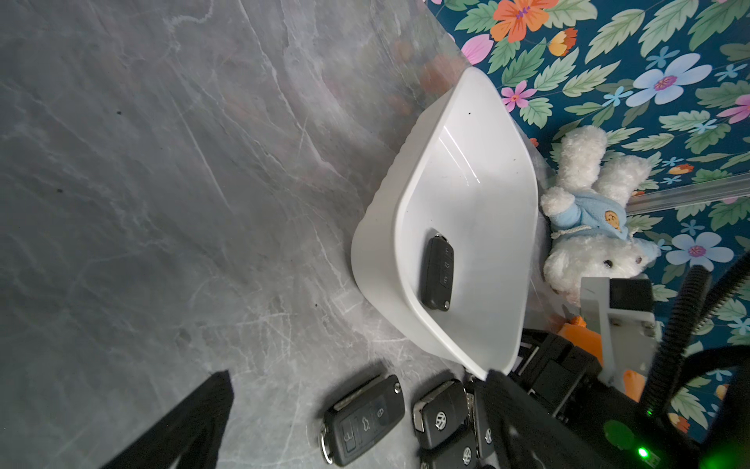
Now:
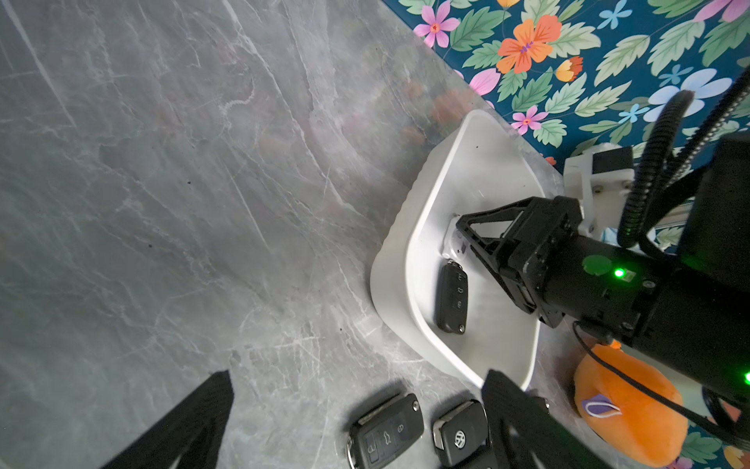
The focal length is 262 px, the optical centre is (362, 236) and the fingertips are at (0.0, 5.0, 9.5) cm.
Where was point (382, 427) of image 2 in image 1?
[361, 413]
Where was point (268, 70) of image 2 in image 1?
out of view
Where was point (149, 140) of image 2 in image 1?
[57, 48]
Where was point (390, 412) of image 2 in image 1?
[369, 396]
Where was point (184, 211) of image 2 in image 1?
[111, 149]
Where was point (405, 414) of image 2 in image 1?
[386, 397]
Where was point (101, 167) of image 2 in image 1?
out of view
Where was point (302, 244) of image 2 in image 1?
[272, 205]
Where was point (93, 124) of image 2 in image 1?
out of view
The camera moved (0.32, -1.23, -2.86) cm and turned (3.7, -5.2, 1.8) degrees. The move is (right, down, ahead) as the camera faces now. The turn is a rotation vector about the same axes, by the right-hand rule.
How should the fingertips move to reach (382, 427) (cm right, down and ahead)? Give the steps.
Same point in image 1: (361, 413)
Lens distortion: small, but non-square pixels can throw off triangulation
Estimated depth ≈ 19.3 cm
Right of the camera ≈ 1.5 cm
Down from the camera ≈ 13.2 cm
Offset = (right, down, depth) - fingertips = (1.5, 13.2, 19.3) - (0.0, 5.0, 9.5) = (1.5, 8.2, 9.8) cm
Is that point where the fingertips would close? no
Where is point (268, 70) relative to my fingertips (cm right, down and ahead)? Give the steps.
Same point in image 1: out of view, so can't triangulate
Estimated depth ≈ 22.9 cm
Right of the camera ≈ -8.3 cm
Down from the camera ≈ -13.6 cm
Offset = (right, down, depth) - fingertips = (-8.3, -13.6, 22.9) - (0.0, 5.0, 9.5) = (-8.3, -18.6, 13.4) cm
Is that point where the fingertips would close? no
